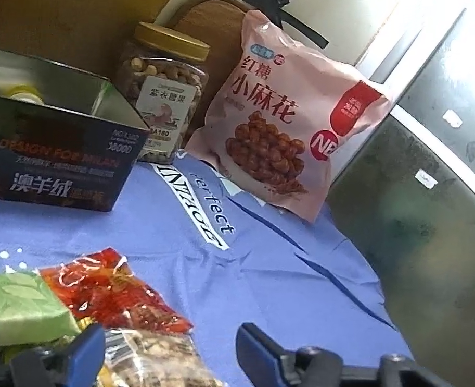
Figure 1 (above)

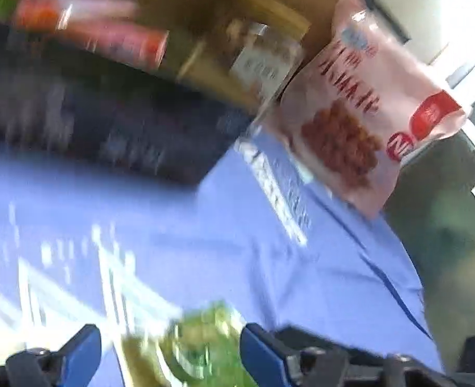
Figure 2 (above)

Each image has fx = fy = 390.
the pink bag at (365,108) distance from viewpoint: 45.8 centimeters.
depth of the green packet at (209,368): 17.0 centimeters.
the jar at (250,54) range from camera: 36.8 centimeters.
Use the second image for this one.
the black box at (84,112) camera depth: 20.9 centimeters.
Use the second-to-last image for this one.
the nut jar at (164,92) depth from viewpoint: 40.6 centimeters.
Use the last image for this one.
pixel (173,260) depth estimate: 23.0 centimeters.
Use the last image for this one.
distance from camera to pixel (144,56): 26.6 centimeters.
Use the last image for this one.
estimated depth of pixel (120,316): 17.9 centimeters.
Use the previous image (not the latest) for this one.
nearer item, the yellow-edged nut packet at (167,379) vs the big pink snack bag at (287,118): The yellow-edged nut packet.
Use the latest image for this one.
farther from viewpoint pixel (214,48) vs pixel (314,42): Pixel (314,42).
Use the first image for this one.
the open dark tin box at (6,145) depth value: 22.8 centimeters.
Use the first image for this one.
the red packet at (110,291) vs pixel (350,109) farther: Pixel (350,109).
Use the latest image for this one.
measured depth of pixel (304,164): 49.3 centimeters.
